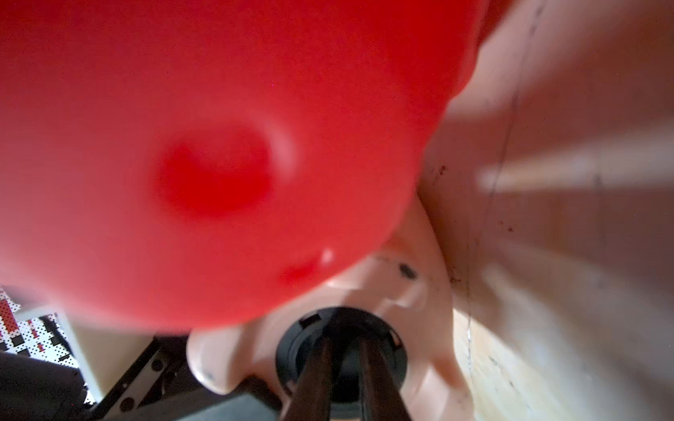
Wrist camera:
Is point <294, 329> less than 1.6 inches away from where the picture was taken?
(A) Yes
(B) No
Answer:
B
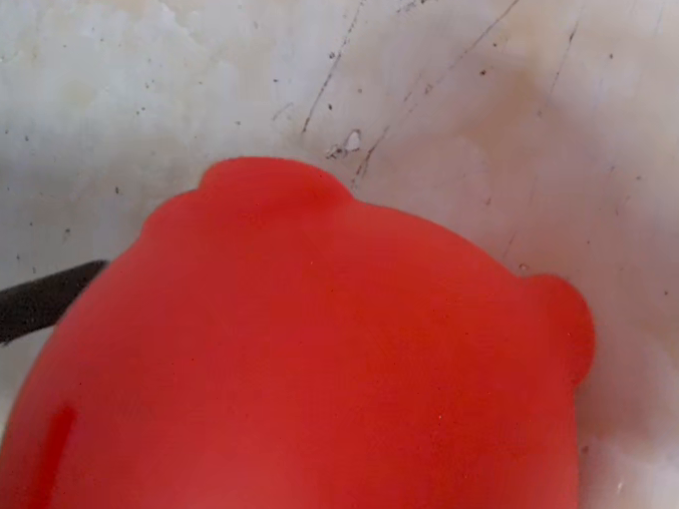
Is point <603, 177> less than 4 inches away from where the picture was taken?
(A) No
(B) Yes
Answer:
A
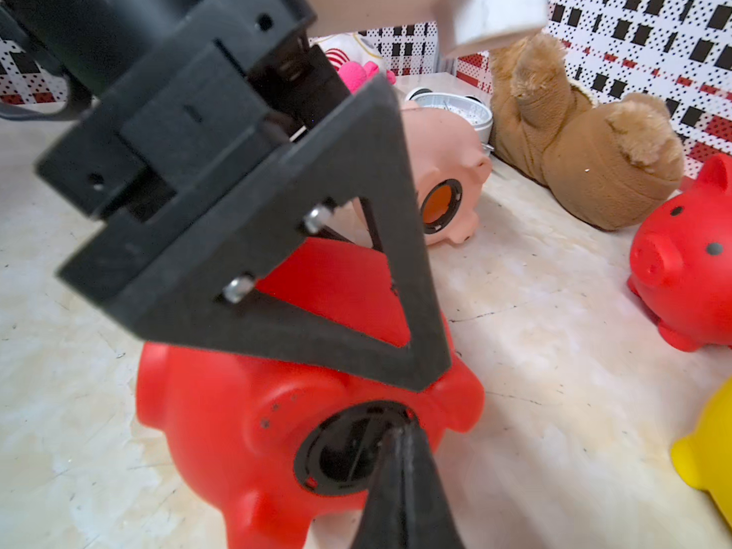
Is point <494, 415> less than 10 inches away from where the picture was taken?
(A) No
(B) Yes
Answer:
B
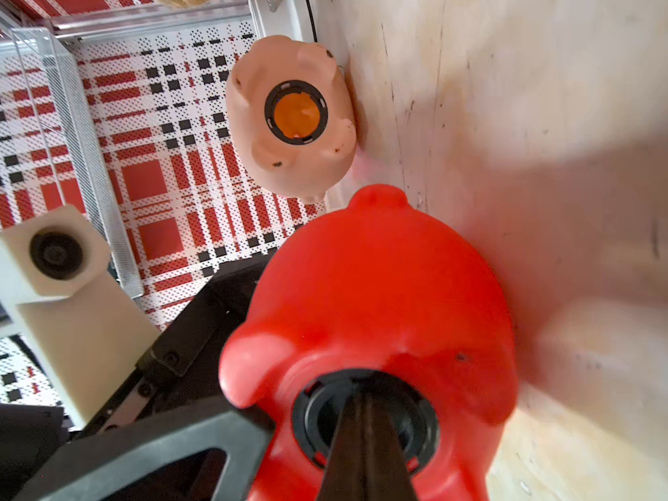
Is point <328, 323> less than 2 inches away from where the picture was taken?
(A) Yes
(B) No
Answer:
B
